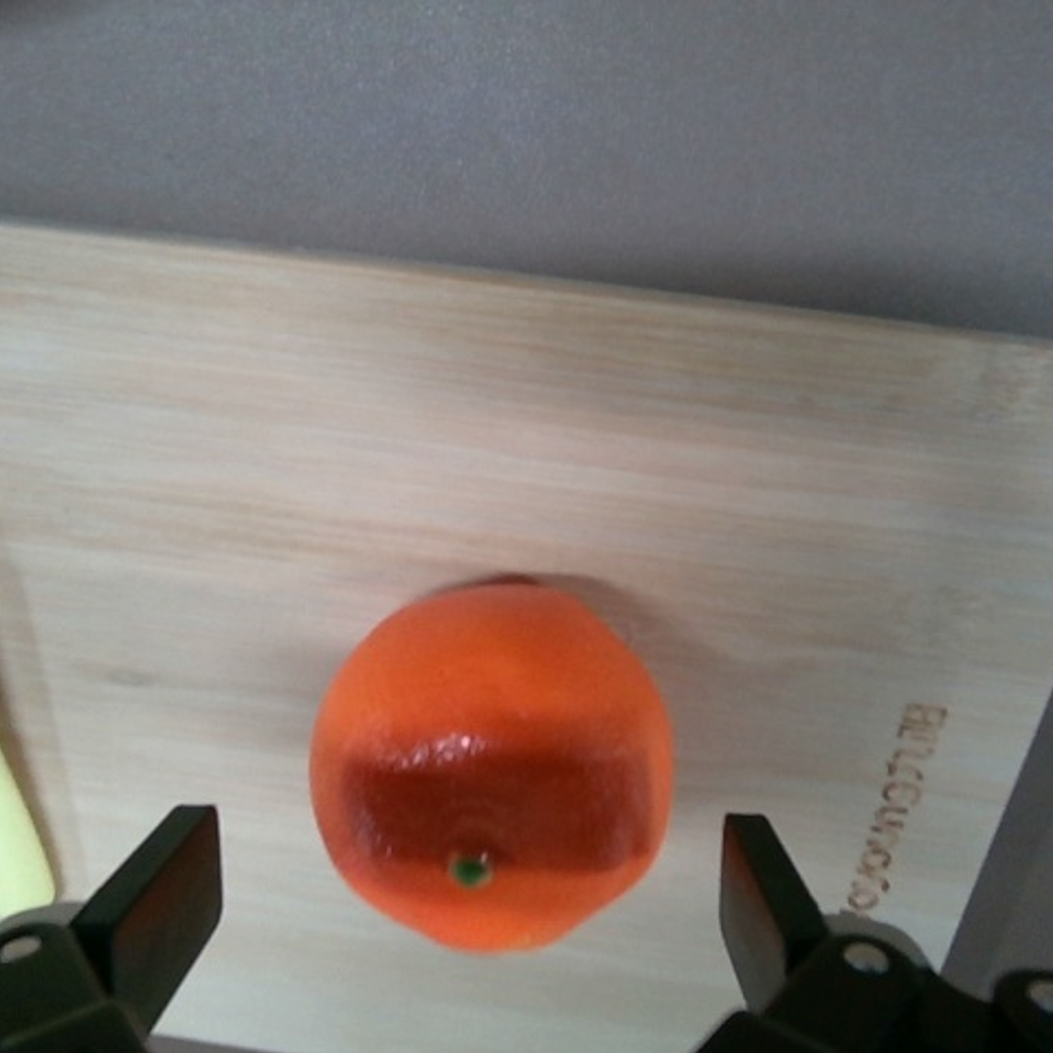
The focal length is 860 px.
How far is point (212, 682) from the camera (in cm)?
21.5
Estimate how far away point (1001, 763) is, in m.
0.207
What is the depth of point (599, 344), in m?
0.178
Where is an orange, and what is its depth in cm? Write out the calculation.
Location: (491, 761)
Edges: (362, 899), (620, 641)
Span in pixels = √((620 - 362)² + (899 - 641)²) = 365 px
Real span ≈ 7.3 cm
Depth = focal length · real span / span in pixels = 860 · 7.3 / 365 = 17.2 cm
